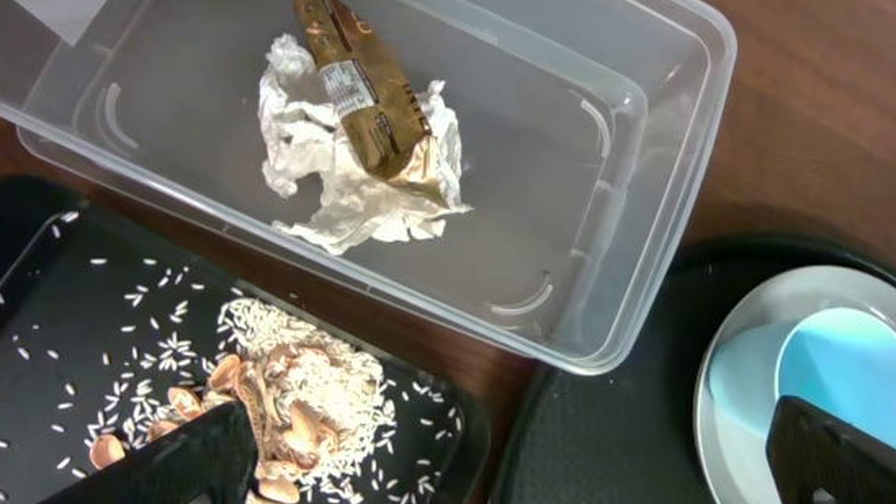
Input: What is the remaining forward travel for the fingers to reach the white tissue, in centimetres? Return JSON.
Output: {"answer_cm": 17.3}
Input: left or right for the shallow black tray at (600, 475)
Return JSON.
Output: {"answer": "right"}
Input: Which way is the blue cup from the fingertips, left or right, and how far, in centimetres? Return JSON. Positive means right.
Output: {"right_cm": 17.1}
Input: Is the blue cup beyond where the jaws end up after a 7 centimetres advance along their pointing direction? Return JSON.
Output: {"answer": true}
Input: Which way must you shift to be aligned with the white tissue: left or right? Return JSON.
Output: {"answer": "left"}
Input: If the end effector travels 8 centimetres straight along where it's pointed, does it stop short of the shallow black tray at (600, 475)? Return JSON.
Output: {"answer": true}
